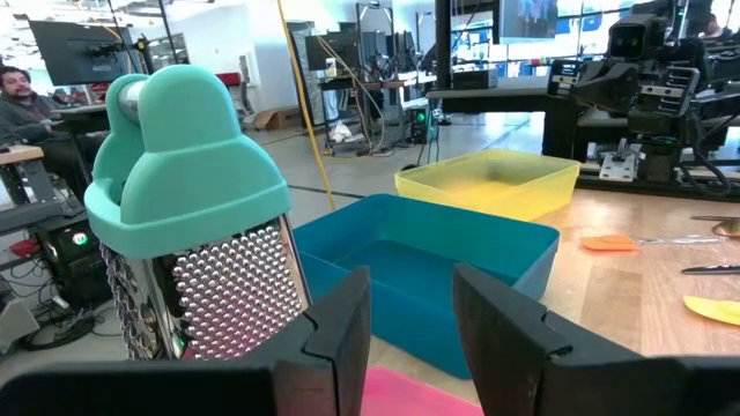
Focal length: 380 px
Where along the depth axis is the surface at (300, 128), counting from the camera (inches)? Approximately 250.8 inches.
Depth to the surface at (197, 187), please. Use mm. Approximately 151 millimeters.
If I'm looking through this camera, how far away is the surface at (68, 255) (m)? Approximately 1.906 meters.
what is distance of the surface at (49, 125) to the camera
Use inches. Approximately 86.1 inches.
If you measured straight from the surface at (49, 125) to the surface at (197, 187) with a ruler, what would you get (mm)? Approximately 2789 millimeters.
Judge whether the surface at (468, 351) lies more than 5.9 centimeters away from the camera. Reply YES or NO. YES.
